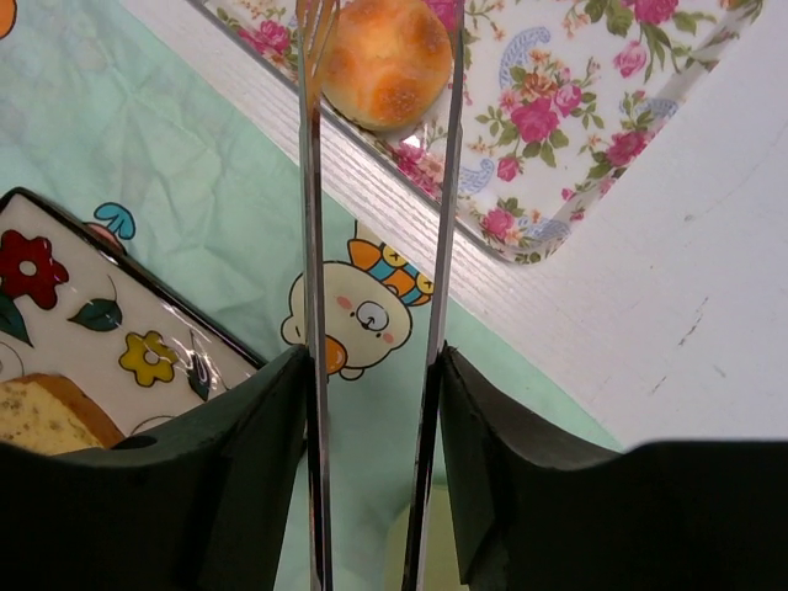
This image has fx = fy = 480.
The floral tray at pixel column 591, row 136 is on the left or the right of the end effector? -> Should be right.
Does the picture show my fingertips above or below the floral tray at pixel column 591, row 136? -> The fingertips appear below the floral tray at pixel column 591, row 136 in the picture.
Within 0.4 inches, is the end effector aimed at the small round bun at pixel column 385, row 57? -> No.
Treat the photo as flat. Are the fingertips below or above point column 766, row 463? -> In the photo, the fingertips are above point column 766, row 463.
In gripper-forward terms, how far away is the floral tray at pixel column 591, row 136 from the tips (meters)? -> Roughly 0.165 meters.
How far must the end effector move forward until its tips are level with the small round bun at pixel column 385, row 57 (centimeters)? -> 15.4 centimeters in the pointing direction.
